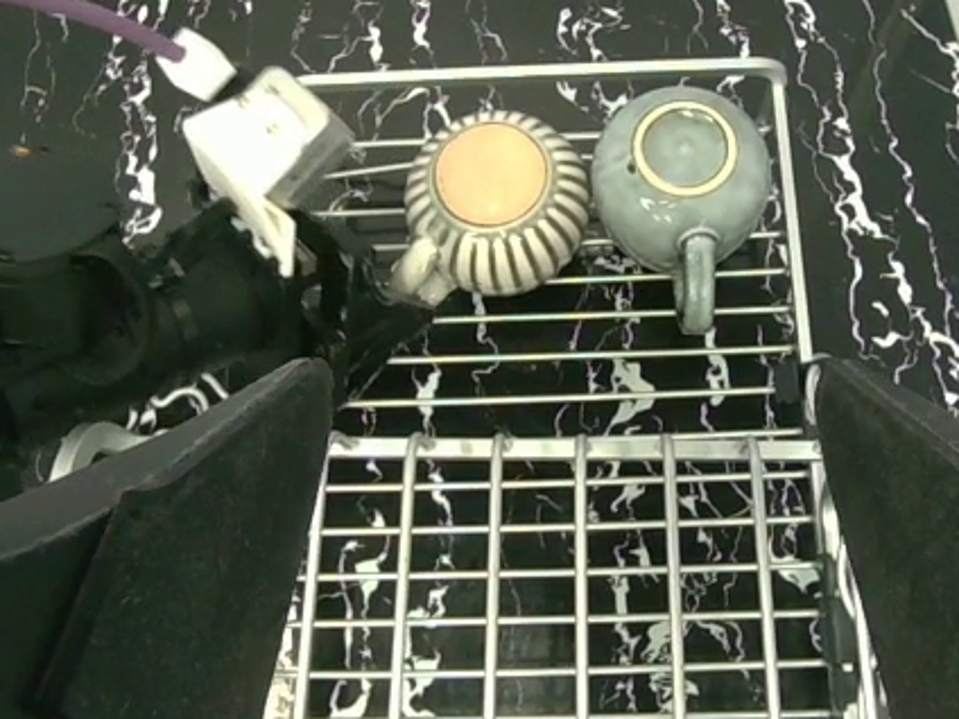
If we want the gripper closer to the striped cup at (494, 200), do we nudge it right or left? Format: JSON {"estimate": "left"}
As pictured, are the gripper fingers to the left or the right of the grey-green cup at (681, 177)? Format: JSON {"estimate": "left"}
